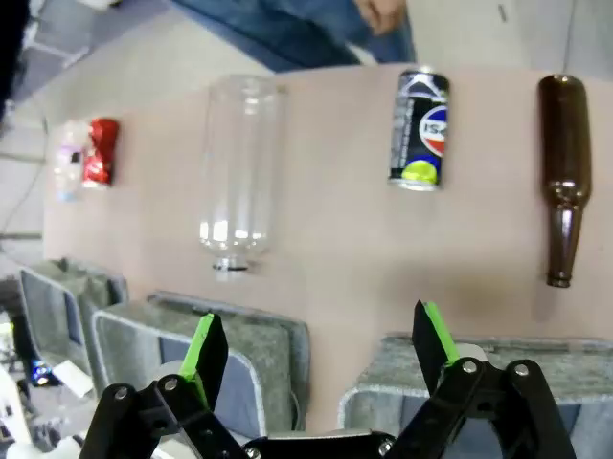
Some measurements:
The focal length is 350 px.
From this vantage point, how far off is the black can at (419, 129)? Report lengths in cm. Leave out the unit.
30.4

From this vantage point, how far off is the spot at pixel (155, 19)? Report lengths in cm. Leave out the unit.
150.0

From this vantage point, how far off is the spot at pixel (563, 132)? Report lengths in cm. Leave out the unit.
24.5

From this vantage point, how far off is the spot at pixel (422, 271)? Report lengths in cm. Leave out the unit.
32.3

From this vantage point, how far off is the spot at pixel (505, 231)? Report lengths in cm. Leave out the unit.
29.5

